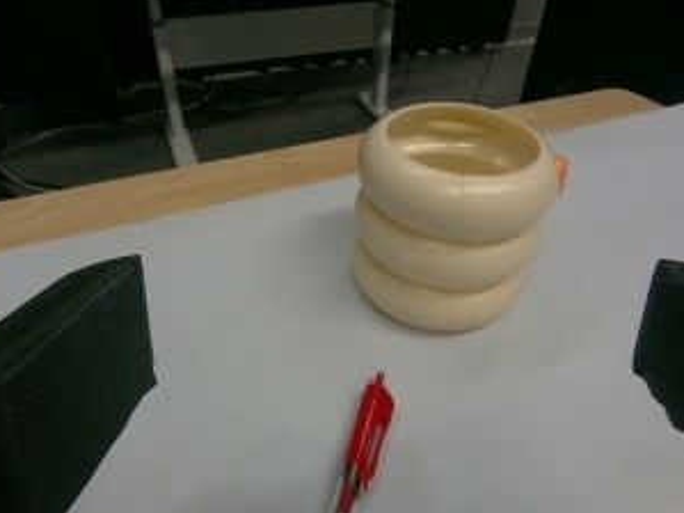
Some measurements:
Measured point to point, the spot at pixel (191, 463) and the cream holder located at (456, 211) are 0.17m apart.
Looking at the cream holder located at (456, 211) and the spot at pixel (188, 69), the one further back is the spot at pixel (188, 69).
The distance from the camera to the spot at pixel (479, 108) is 0.28m.
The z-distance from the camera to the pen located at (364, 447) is 0.22m.
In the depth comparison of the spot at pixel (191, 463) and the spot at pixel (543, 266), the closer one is the spot at pixel (191, 463).
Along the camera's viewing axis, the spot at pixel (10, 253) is 0.33m out.
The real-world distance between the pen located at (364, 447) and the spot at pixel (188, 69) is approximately 2.06m.
